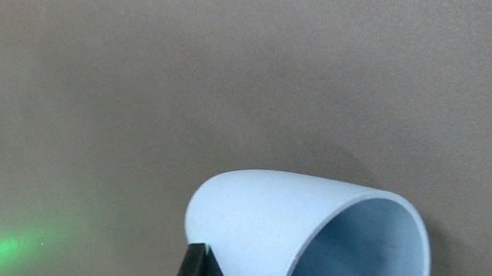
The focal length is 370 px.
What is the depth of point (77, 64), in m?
0.325
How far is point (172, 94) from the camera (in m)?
0.262
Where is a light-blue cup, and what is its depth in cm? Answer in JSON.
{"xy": [276, 228], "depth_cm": 12.8}
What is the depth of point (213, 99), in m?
0.242
